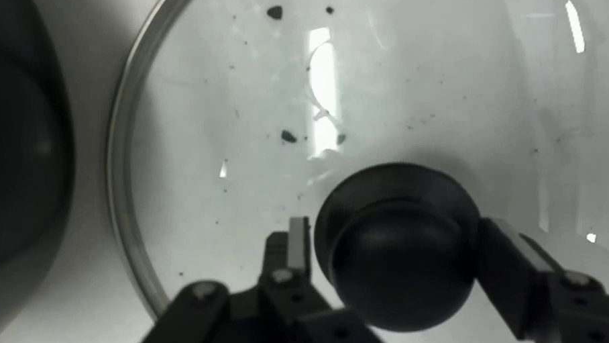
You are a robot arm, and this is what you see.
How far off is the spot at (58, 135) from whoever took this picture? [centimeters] 19.6 centimeters
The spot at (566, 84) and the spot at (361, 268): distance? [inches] 4.3 inches
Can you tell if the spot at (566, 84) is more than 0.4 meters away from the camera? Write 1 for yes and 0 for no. 0
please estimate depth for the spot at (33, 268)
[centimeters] 18.9 centimeters
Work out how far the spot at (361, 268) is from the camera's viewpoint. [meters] 0.150 meters
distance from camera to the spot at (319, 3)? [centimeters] 19.2 centimeters
